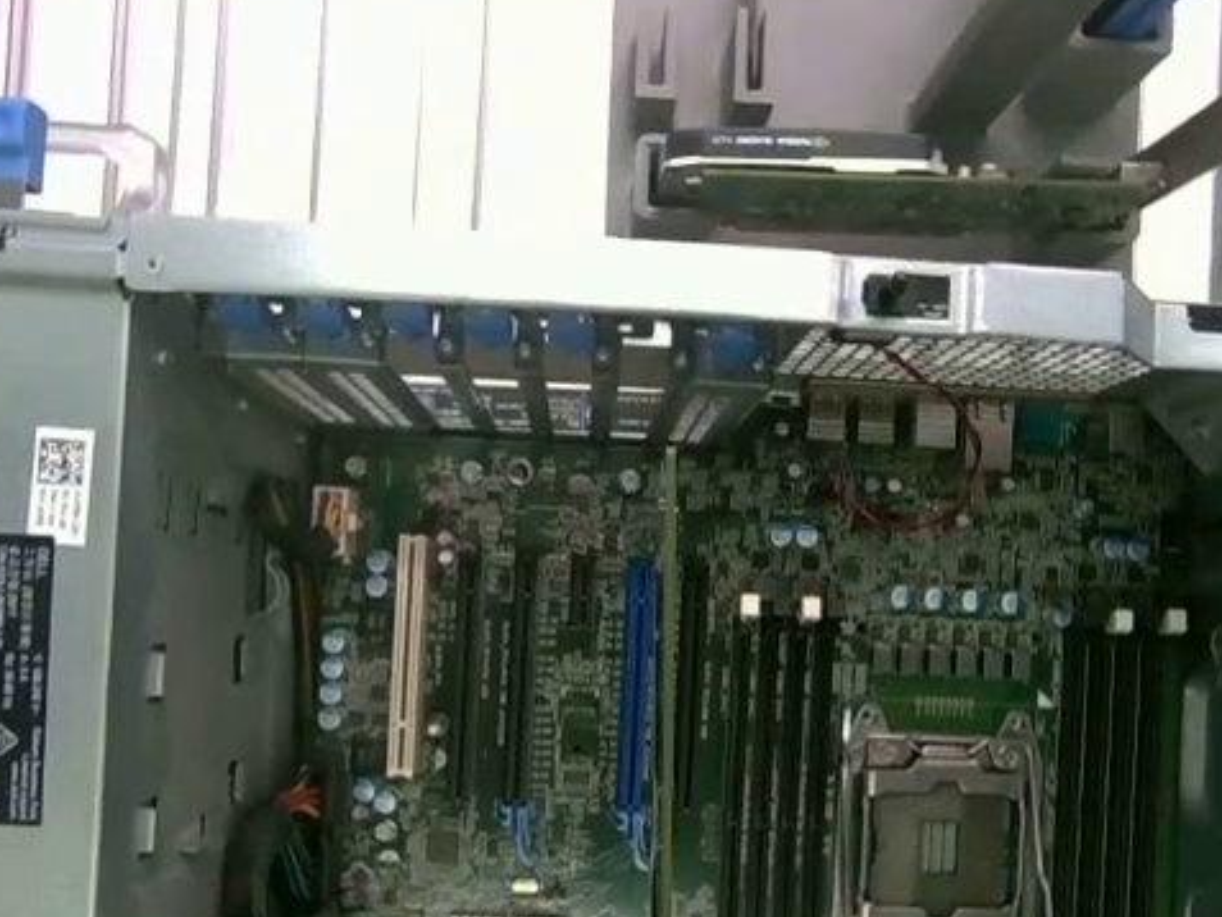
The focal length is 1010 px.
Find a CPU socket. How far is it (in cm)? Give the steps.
Position in the image: (938, 849)
Endpoints: (836, 845), (1041, 845)
Apparent span = 1041 - 836 = 205 px
True span ≈ 7.8 cm
Depth = focal length * true span / apparent span = 1010 * 7.8 / 205 = 38.4 cm
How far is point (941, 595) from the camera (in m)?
0.37
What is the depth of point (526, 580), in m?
0.36
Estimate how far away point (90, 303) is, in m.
0.22
